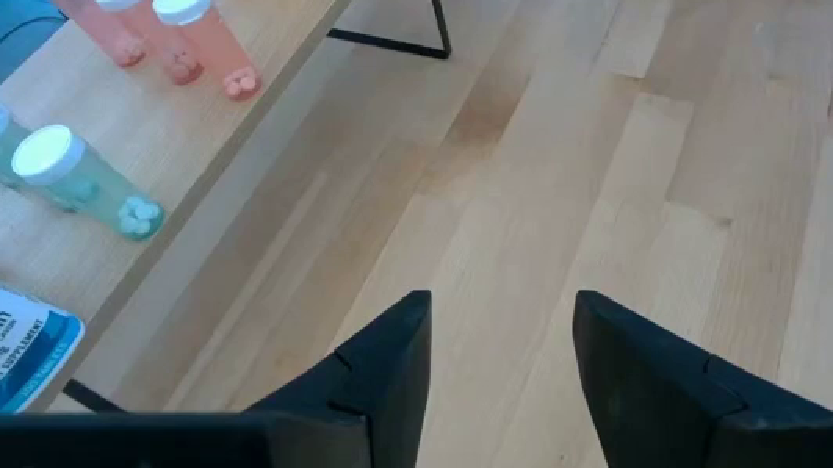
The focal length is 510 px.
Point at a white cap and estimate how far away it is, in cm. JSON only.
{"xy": [49, 151], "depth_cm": 20.8}
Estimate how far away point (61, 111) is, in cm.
31.4
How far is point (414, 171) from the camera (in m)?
0.432
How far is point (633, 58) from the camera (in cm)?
45.3
